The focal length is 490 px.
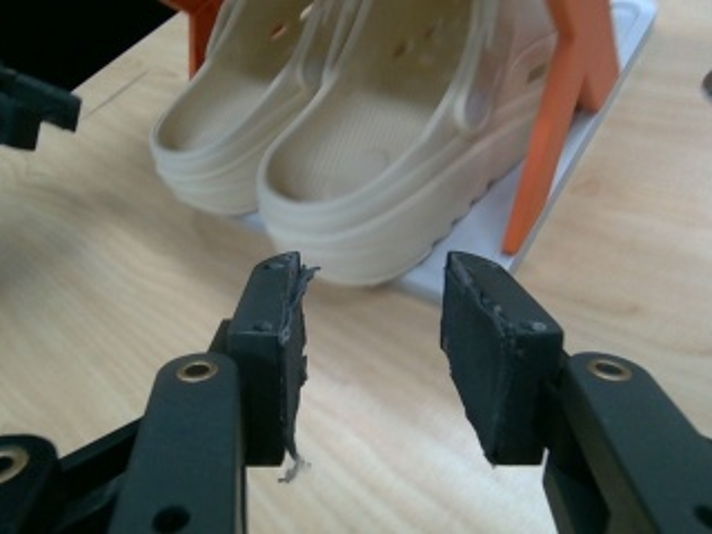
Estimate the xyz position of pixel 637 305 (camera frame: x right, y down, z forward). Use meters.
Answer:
(0.120, 0.017, 0.211)

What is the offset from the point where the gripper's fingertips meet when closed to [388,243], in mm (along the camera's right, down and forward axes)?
(10, -17, 103)

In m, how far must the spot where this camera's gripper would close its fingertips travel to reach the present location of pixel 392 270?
0.12

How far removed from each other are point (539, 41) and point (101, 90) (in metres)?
0.44

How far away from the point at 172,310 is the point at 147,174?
14.4cm

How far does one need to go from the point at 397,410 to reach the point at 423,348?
0.03 metres

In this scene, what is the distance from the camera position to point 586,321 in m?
0.21

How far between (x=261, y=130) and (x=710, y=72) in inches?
10.18

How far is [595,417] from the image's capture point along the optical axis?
0.06m

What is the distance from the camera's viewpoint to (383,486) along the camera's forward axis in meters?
0.19

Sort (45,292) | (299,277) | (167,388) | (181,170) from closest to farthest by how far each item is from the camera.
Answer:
(167,388)
(299,277)
(181,170)
(45,292)

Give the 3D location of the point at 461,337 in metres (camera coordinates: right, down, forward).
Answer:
(0.020, 0.013, 0.092)

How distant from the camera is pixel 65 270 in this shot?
32.3 cm

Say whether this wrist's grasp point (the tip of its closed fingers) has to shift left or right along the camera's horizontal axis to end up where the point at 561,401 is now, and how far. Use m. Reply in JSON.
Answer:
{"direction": "right", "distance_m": 0.026}

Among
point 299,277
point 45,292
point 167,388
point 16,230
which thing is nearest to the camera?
point 167,388

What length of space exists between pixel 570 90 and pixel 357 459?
0.18 meters

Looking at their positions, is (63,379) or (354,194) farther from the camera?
(63,379)

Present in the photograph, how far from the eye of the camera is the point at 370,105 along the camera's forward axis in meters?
0.26

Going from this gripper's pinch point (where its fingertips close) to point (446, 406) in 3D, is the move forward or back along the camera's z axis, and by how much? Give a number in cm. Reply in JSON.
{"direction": "forward", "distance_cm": 9.2}

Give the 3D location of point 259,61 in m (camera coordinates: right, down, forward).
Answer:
(-0.066, -0.140, 0.326)

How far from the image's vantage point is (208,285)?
281 mm

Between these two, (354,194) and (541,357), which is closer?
(541,357)

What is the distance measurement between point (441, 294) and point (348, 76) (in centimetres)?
12.5

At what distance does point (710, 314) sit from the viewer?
0.661ft

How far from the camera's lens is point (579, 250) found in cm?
23.4

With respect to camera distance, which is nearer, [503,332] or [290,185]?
[503,332]

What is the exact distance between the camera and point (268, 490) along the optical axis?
202 millimetres
